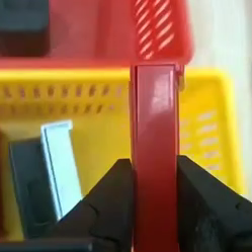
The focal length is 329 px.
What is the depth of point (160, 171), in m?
0.09
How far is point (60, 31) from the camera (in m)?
0.21
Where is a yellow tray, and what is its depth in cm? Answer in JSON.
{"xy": [223, 146], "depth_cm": 16.8}
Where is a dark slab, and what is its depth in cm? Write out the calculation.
Pixel: (29, 187)
Endpoints: (15, 191), (50, 184)
Size in pixels = √((50 - 15)² + (191 - 184)²) = 36 px
True size ≈ 1.7 cm
Distance from the camera = focal length · true size / size in pixels = 329 · 1.7 / 36 = 15.5 cm
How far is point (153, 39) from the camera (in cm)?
19.9
